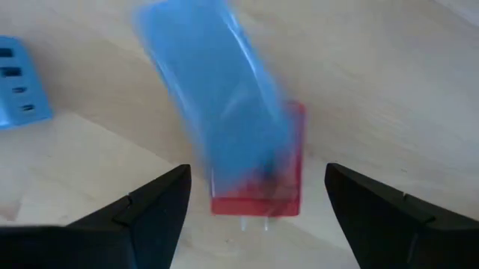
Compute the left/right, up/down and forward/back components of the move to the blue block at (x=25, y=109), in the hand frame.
left: 122 mm, up: 23 mm and forward: 26 mm

